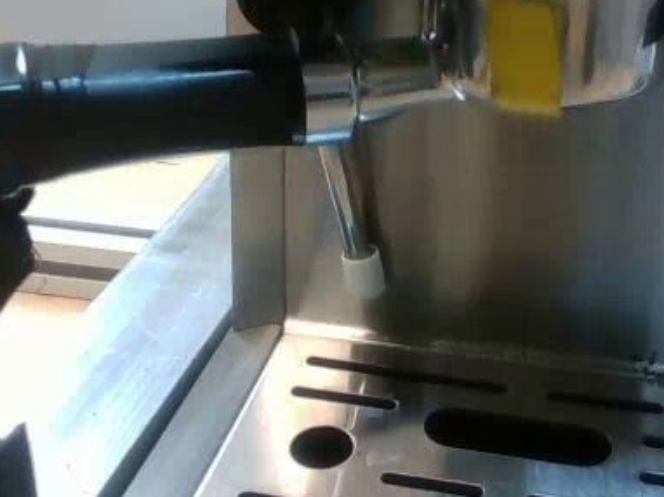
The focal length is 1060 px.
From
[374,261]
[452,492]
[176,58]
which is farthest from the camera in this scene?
[374,261]

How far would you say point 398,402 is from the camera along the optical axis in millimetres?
333

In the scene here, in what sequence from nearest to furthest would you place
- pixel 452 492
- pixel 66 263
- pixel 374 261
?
pixel 452 492, pixel 374 261, pixel 66 263

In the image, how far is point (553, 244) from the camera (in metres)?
0.33

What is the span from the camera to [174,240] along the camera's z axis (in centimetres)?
43.5

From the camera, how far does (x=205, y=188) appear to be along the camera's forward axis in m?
0.47

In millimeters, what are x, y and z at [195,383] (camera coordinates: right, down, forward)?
(-45, 44, 356)

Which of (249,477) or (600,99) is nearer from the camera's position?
(600,99)

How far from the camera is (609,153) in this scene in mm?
310

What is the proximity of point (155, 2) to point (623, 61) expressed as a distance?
20.94 inches

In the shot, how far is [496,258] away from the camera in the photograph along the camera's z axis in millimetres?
337

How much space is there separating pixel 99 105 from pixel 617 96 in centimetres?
11.0

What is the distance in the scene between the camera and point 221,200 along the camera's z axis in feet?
1.52

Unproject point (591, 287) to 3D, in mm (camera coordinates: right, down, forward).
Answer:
(83, 13, 333)

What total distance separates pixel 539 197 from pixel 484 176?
0.060ft

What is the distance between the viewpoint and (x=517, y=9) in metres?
0.22

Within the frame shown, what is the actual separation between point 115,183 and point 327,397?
294 millimetres

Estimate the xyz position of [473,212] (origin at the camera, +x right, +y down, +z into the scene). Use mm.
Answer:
(45, -11, 332)

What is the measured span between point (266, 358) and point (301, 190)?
0.06 metres

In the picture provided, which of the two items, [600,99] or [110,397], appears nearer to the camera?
[600,99]

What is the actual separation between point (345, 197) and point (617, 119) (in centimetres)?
8.8

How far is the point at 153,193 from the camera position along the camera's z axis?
0.58 meters

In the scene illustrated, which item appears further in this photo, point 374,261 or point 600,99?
point 374,261
